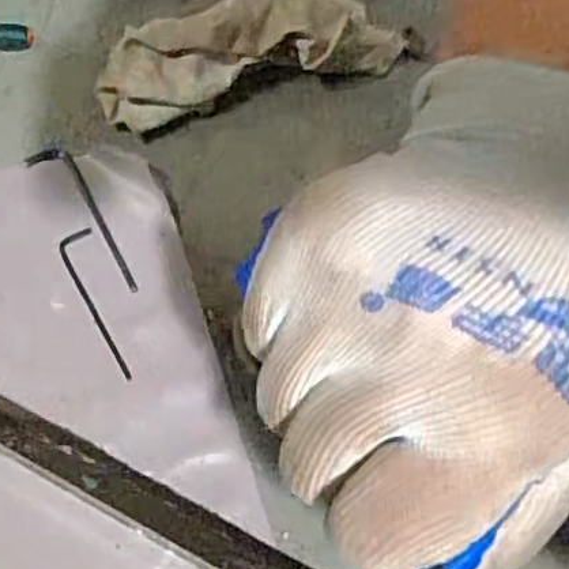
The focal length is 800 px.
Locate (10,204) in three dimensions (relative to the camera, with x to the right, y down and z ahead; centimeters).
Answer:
(-19.1, -5.6, 55.2)

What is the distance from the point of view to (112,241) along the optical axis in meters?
0.556

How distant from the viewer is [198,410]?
20.58 inches

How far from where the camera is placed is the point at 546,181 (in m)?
0.218

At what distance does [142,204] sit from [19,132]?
10.6cm

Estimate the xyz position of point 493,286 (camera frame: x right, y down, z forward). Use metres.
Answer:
(0.044, 0.002, 0.191)

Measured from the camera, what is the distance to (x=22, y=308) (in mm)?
528

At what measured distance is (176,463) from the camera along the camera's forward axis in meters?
0.505

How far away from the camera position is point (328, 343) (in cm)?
20.2

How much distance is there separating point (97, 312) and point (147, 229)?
2.67 inches

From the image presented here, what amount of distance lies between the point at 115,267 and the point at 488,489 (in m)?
0.404

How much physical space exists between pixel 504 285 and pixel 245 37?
43.4 cm

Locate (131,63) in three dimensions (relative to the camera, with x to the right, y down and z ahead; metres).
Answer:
(-0.109, -0.151, 0.579)

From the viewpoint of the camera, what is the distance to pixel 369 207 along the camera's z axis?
0.687 feet

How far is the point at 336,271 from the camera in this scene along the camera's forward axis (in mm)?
201

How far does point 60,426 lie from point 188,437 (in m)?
0.085

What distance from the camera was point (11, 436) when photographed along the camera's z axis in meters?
0.450
